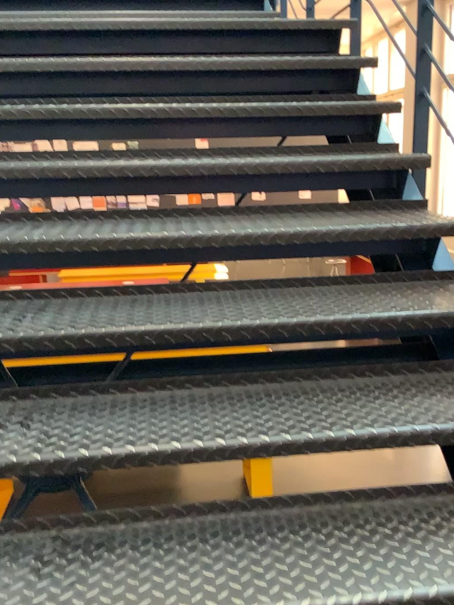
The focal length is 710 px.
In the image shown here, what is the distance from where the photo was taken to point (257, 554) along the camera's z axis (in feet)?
4.25

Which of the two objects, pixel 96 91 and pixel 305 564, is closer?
pixel 305 564

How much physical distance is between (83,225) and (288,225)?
576 mm

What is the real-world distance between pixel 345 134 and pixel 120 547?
1.76 meters

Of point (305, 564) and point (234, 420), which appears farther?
point (234, 420)

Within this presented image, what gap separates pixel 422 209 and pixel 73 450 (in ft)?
4.46

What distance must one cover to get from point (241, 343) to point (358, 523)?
0.58m

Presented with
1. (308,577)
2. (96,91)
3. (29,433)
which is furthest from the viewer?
(96,91)

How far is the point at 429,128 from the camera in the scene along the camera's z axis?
2335mm

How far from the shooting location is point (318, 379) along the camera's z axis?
1.69m

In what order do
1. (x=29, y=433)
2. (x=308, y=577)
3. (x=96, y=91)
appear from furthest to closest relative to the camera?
(x=96, y=91)
(x=29, y=433)
(x=308, y=577)

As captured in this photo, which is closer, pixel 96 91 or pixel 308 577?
pixel 308 577

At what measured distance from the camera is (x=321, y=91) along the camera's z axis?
2.79 meters

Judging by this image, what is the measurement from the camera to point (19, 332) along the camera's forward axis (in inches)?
65.8

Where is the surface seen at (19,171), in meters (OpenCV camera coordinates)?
(-0.63, -0.39, 2.22)

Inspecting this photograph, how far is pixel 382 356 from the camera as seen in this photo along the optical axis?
72.0 inches

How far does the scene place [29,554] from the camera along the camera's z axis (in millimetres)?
1324

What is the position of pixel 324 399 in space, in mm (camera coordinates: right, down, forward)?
(218, 217, 1570)

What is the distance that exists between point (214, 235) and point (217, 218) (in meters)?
0.06

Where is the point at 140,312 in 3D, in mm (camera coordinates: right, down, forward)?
(-207, 26, 1730)

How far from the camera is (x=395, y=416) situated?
57.7 inches

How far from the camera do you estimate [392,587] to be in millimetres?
1176

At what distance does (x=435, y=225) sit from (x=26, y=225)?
1146 mm
